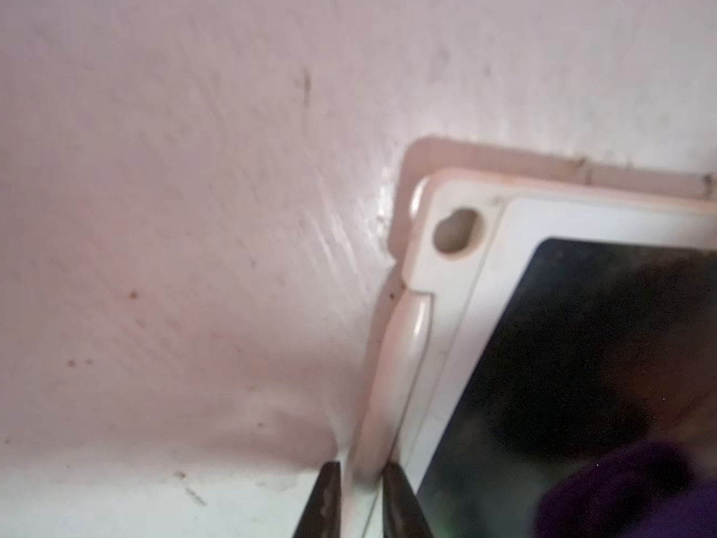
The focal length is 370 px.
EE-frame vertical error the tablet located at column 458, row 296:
up by 55 mm
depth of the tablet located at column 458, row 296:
68 mm
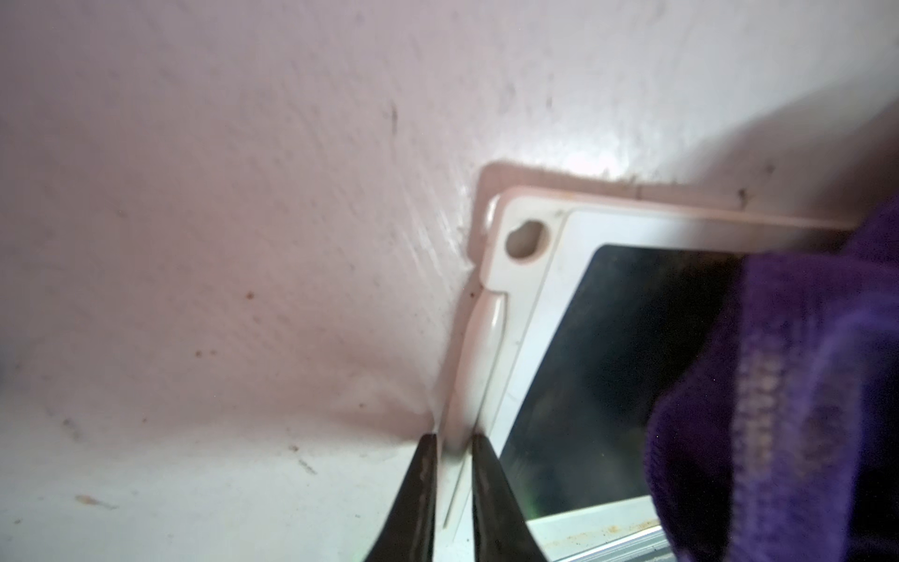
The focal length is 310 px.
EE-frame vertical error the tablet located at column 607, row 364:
up by 27 mm
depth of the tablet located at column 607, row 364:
90 mm
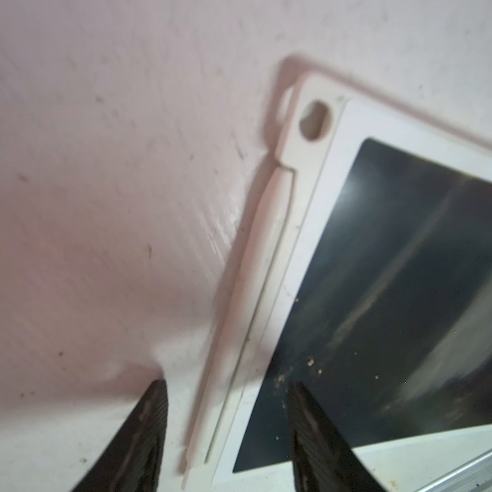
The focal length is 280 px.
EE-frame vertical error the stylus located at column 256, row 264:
up by 43 mm
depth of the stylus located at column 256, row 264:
86 mm
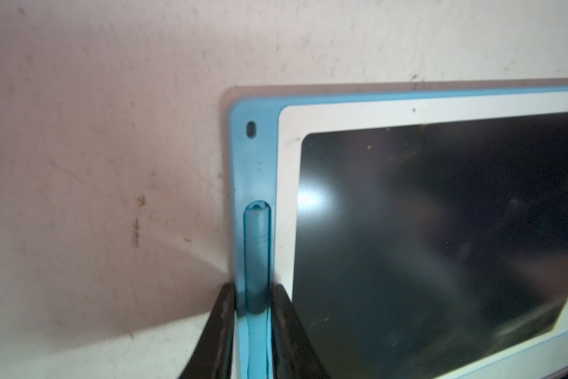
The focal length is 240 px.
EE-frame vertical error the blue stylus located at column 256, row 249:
up by 23 mm
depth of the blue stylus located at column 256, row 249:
86 mm
